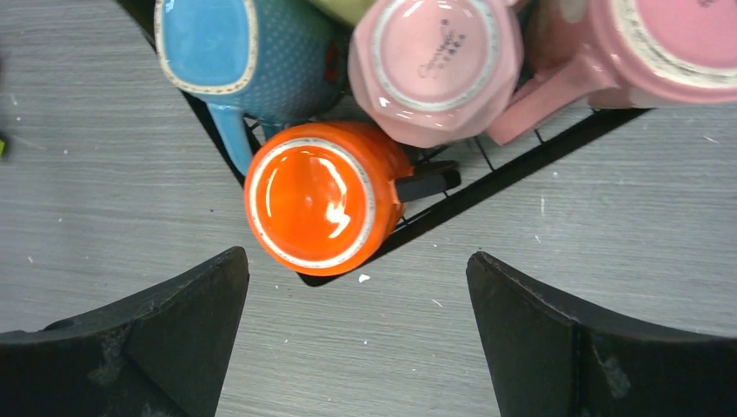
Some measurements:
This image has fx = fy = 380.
Query: Would the pink cup located at (622, 54) have to shift to the right or to the left to be centred horizontally in the shot?
Result: left
Query: If the robot picked up the pink cup located at (622, 54) and set it down at the glossy orange ceramic mug located at (334, 180), would the object move farther from the camera or closer to the camera?
Result: farther
Query: Does steering the gripper right carry it away from the light blue cup located at (252, 54)?
Result: yes
